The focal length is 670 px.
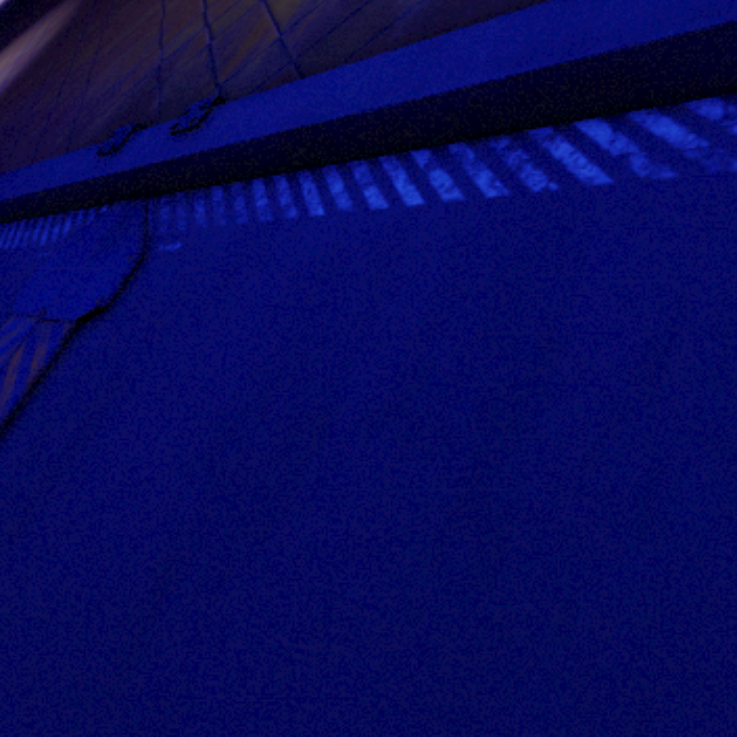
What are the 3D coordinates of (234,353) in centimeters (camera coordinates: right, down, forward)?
(-43, -6, 216)

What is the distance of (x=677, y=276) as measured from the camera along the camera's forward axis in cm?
138

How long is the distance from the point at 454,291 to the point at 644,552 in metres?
0.80

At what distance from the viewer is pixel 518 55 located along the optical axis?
1.90 metres

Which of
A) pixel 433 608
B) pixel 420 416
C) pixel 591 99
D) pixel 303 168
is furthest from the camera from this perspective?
pixel 303 168

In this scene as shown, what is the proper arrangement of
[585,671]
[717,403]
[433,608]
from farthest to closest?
[433,608] > [717,403] > [585,671]

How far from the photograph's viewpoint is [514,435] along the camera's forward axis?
1.41 meters

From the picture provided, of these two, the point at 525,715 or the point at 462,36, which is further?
the point at 462,36

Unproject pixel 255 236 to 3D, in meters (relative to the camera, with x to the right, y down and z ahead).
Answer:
(-0.43, -0.52, 2.52)

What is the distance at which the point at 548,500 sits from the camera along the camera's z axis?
130 centimetres

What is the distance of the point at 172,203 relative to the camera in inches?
126

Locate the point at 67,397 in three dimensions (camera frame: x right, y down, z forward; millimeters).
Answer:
(-1173, 92, 2659)

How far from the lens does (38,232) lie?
165 inches

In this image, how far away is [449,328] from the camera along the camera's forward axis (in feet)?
5.50

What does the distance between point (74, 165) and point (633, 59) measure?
3.56 metres

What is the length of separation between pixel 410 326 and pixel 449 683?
83cm

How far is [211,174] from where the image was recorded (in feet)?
9.83

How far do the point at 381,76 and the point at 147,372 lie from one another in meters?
1.38

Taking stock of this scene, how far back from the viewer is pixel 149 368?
242 centimetres

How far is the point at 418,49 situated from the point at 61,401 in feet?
6.32

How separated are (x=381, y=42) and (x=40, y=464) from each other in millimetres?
2090

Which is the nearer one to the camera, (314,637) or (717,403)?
(717,403)

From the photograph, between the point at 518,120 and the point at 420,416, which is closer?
the point at 420,416
